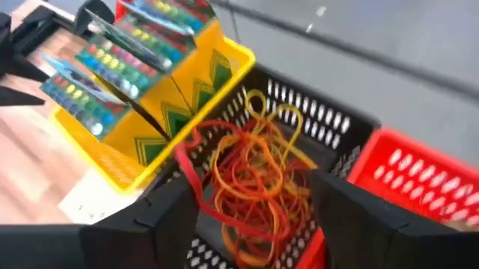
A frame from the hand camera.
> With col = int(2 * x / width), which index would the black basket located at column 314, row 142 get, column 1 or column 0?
Column 1
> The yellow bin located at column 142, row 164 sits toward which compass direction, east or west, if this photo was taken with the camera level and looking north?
West
